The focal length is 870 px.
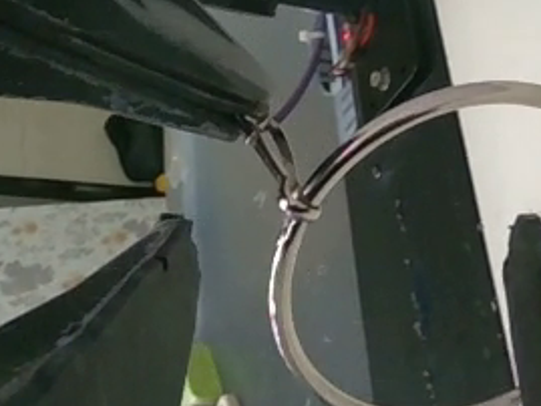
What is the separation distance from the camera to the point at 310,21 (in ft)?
2.108

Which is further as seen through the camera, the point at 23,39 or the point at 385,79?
the point at 385,79

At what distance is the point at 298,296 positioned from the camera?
0.627 meters

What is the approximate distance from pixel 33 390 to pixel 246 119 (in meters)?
0.112

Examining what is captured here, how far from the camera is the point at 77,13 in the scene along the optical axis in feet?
0.499

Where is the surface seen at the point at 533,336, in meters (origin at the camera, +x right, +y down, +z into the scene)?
(0.038, 0.019, 0.123)

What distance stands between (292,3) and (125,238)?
7.351 feet

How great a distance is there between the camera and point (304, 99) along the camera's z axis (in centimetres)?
64.0

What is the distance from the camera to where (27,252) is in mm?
2645

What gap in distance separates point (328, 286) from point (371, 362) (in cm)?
7.7

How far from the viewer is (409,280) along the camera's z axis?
0.475 meters

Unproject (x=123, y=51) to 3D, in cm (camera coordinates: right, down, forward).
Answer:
(-2.6, -2.8, 16.1)

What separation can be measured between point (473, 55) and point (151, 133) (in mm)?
2401

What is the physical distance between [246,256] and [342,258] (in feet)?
0.632

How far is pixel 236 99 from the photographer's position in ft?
0.594

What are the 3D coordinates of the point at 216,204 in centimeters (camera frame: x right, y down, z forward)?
(-4.9, -0.1, 84.1)

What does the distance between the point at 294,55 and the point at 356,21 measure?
12.2 cm

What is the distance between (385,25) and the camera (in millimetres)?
517

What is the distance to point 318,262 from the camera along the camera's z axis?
60.0 centimetres
